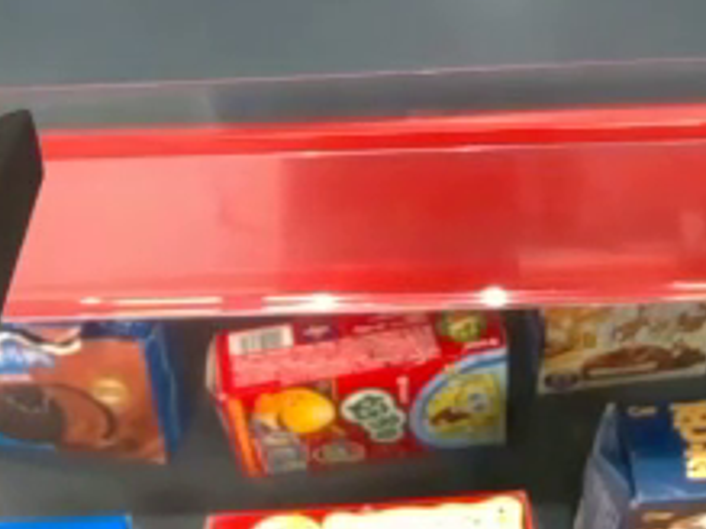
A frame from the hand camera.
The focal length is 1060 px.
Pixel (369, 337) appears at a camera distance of fifty-two centimetres.
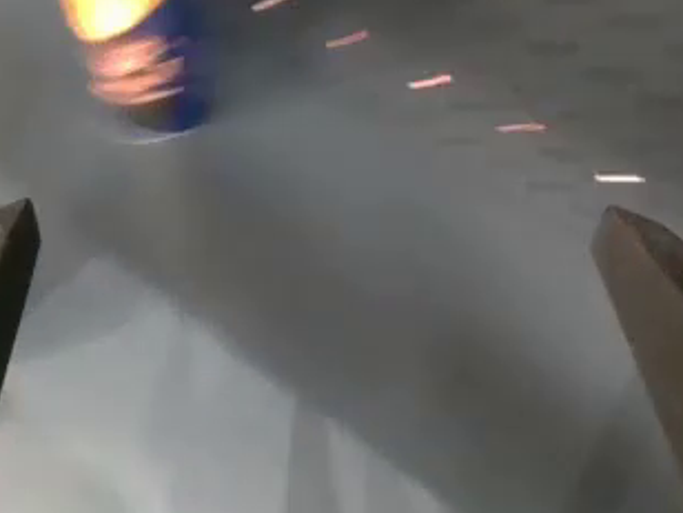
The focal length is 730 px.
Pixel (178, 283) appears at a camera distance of thirty-six centimetres.
